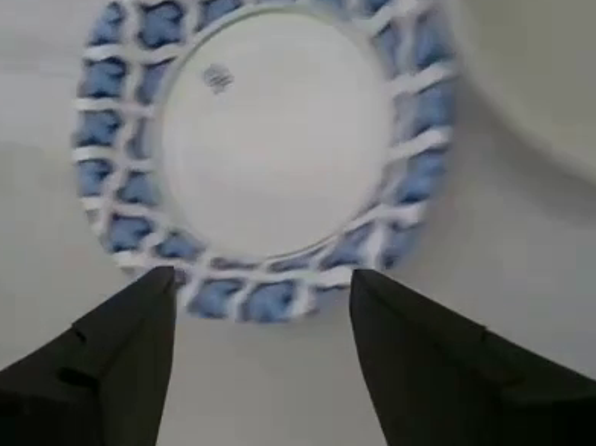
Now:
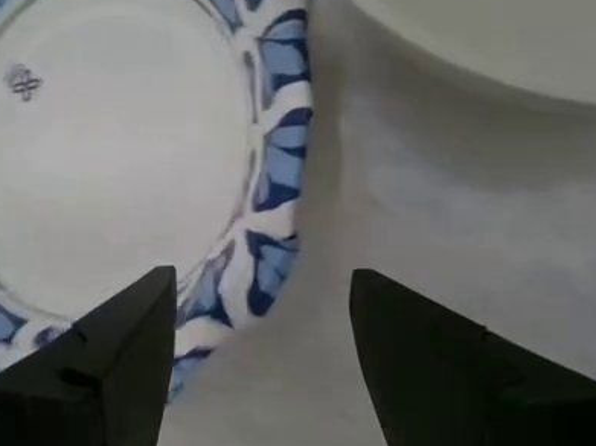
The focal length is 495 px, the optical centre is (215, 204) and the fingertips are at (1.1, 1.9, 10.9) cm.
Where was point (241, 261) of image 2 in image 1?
[379, 237]
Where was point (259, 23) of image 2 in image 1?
[418, 83]
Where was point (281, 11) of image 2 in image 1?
[437, 77]
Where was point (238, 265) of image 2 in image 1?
[376, 239]
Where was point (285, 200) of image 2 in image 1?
[416, 202]
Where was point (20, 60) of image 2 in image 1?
[218, 62]
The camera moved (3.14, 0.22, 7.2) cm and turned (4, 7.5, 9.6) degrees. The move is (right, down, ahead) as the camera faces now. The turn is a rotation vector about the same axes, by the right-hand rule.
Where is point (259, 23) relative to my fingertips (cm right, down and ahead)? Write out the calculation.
Match in image 1: (418, 83)
Lens distortion: small
Corrected for the turn = (418, 83) rotated by (-4, -7.5, -9.6) degrees = (325, 98)
Parallax in y = 98 - 23 = 75 px
Pixels from centre = 98 - 204 = -106 px
Depth = (focal length * move down - pixels from centre * move ahead) / parallax = (495 * 0.22 - (-106) * 7.2) / 75 = (108.9 - (-763.2)) / 75 = 872.1 / 75 = 11.6 cm
Right of the camera = (x - centre x) * depth / focal length = (259 - 215) * 11.6 / 495 = 1.0 cm
Down from the camera = (y - centre y) * depth / focal length = (23 - 204) * 11.6 / 495 = -4.2 cm
From the fingertips = (right, down, depth) - fingertips = (1.0, -4.2, 11.6) - (1.1, 1.9, 10.9) = (-0.1, -6.1, 0.7) cm
Between the fingers? no
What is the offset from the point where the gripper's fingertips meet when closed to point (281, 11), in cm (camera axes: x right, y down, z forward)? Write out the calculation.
Match in image 1: (437, 77)
Lens distortion: small
Corrected for the turn = (437, 77) rotated by (-4, -7.5, -9.6) degrees = (341, 90)
Parallax in y = 90 - 11 = 79 px
Pixels from centre = 90 - 204 = -114 px
Depth = (focal length * move down - pixels from centre * move ahead) / parallax = (495 * 0.22 - (-114) * 7.2) / 79 = (108.9 - (-820.8)) / 79 = 929.7 / 79 = 11.8 cm
Right of the camera = (x - centre x) * depth / focal length = (281 - 215) * 11.8 / 495 = 1.6 cm
Down from the camera = (y - centre y) * depth / focal length = (11 - 204) * 11.8 / 495 = -4.6 cm
From the fingertips = (right, down, depth) - fingertips = (1.6, -4.6, 11.8) - (1.1, 1.9, 10.9) = (0.5, -6.5, 0.9) cm
Between the fingers? no
